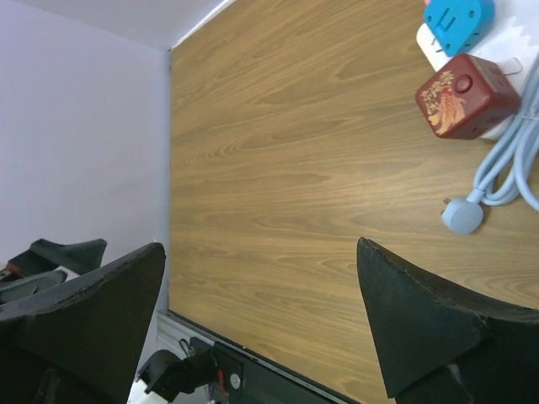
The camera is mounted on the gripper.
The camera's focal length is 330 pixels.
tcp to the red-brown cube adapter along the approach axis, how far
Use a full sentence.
Along the gripper's pointing direction, the red-brown cube adapter lies ahead of the fingertips by 16.1 centimeters.

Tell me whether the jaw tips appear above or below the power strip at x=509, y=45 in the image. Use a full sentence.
The jaw tips appear below the power strip at x=509, y=45 in the image.

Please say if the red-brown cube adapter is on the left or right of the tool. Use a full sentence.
Aligning the TCP with the red-brown cube adapter requires a shift to the right.

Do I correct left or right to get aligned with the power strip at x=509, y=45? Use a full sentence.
In the photo, the power strip at x=509, y=45 is found to the right of the gripper.

